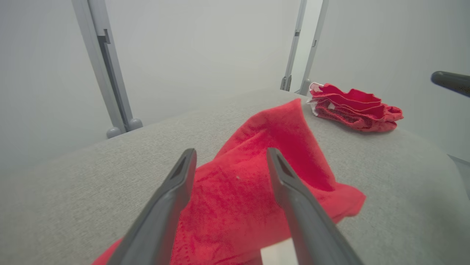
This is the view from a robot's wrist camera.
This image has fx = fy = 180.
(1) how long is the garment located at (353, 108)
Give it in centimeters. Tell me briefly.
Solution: Somewhere around 15.6 centimetres.
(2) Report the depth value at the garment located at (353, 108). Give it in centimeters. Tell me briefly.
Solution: Its depth is about 32.5 centimetres.
